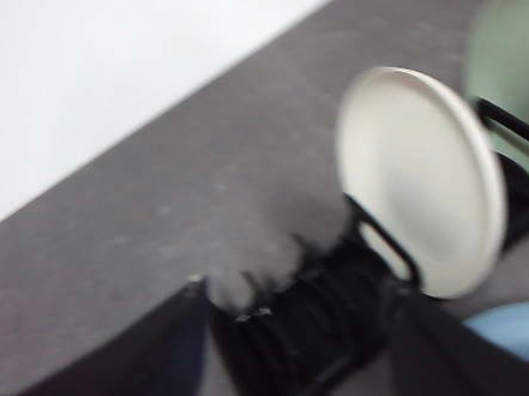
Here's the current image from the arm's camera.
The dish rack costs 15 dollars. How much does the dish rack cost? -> The dish rack costs 15 dollars.
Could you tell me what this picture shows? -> It is a blurry view of a black rack on a grey surface, with a round white plate standing upright in it and parts of pale green and light blue items at the right edge.
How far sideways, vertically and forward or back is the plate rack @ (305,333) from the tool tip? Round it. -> right 1 cm, down 24 cm and forward 31 cm
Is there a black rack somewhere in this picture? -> Yes, there is a black rack in the picture.
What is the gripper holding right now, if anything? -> Nothing that I can see.
